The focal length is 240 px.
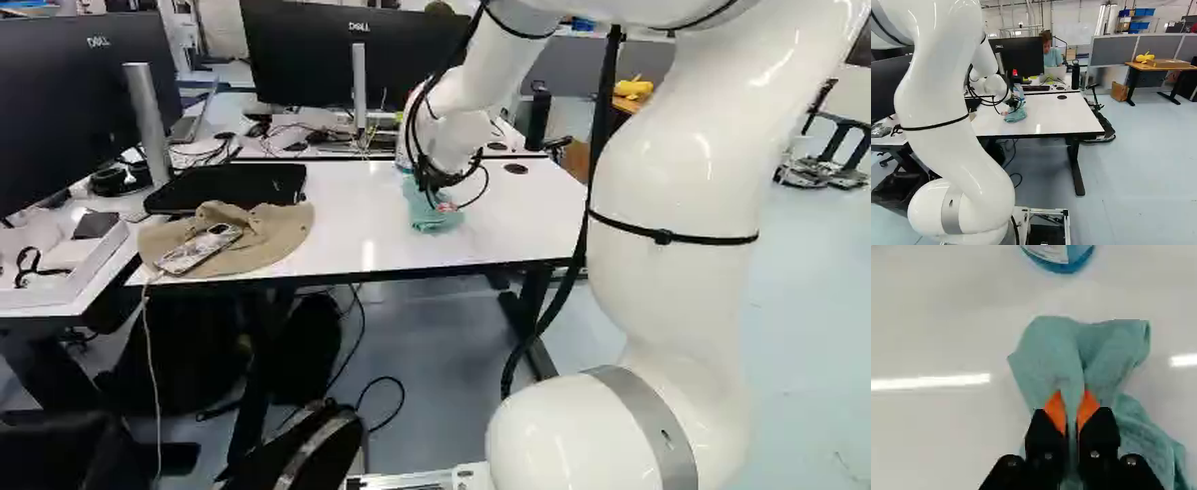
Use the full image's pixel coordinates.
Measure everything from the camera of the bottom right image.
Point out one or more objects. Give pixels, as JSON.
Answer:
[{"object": "towel", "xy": [1150, 444]}]

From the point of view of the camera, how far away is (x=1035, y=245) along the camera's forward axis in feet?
0.933

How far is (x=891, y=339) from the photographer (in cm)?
33.7

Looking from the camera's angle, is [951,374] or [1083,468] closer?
[1083,468]

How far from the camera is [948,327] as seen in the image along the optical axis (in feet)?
1.054

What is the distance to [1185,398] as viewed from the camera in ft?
0.696

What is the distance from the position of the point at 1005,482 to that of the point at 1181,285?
0.927ft

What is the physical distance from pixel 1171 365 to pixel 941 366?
0.262 m

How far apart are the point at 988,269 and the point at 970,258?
0.041 m

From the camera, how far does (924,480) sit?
0.251m

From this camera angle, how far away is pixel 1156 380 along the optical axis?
227 mm

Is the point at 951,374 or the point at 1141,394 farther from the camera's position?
the point at 951,374

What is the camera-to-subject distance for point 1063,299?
294mm

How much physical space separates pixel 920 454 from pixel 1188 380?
0.284 m

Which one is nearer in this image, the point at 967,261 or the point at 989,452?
the point at 989,452

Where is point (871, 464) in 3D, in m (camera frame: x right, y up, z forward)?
(-0.167, -0.100, 0.274)

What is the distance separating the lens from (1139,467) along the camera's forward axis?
0.373 ft

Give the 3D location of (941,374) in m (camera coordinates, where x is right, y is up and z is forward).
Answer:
(-0.106, -0.008, 0.296)
